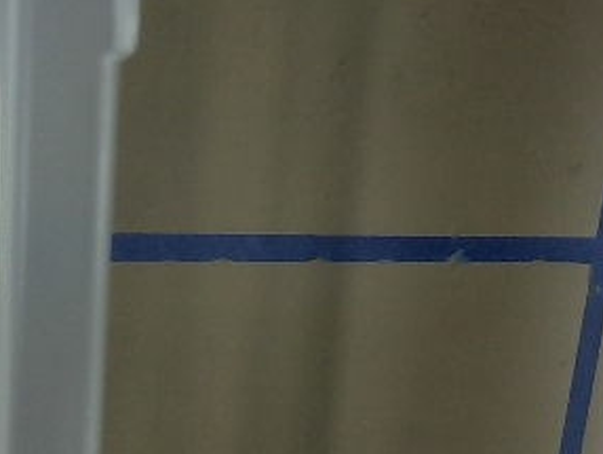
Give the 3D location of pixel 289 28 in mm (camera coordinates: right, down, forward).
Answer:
(-4, -66, 326)

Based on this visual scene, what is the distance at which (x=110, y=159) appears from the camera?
12.56 inches

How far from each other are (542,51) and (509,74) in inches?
0.58

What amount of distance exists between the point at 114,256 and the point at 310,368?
0.09m

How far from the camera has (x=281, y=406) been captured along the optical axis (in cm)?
36.3

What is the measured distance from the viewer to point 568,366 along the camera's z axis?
398mm

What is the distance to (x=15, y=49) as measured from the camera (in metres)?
0.30

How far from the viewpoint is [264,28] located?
0.32 metres

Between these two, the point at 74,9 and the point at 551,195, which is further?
the point at 551,195

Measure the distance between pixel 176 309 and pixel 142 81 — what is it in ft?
0.26

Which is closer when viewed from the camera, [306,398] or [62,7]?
[62,7]

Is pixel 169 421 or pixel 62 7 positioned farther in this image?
pixel 169 421

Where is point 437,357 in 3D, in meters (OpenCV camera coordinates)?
(0.051, 0.049, 0.378)

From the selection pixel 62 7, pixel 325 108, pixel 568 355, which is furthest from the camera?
pixel 568 355

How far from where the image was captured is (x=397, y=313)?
1.208 ft

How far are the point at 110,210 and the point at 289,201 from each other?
2.47 inches

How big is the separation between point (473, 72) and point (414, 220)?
56 mm

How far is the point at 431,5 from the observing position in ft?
1.11

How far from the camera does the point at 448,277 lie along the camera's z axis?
37.0 cm

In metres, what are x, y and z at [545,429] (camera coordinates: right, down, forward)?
(0.096, 0.080, 0.402)

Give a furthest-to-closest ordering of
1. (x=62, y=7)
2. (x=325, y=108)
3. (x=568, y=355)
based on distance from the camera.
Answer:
(x=568, y=355), (x=325, y=108), (x=62, y=7)

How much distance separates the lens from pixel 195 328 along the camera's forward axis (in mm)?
344

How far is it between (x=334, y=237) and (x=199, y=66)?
0.259 ft
